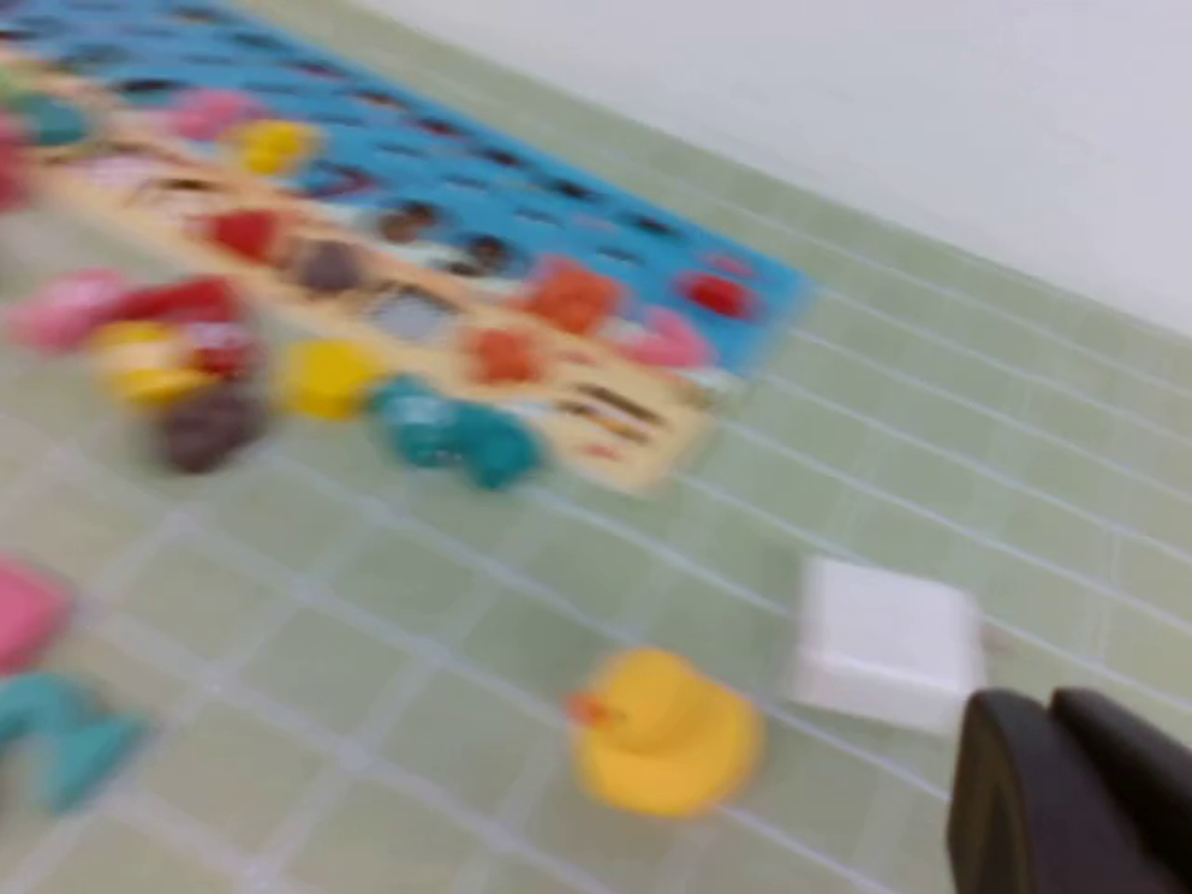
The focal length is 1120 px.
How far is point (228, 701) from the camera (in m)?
0.313
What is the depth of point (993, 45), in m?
0.495
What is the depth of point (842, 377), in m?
0.466
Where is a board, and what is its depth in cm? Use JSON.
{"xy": [749, 291], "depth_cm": 48.6}
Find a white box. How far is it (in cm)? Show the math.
Location: (889, 643)
Endpoints: (871, 718), (906, 576)
Span in the image = √((906 − 871)² + (718 − 576)²) = 146 px
Actual span ≈ 4.6 cm
Distance from the camera = focal length × actual span / span in the image = 1120 × 4.6 / 146 = 35.3 cm
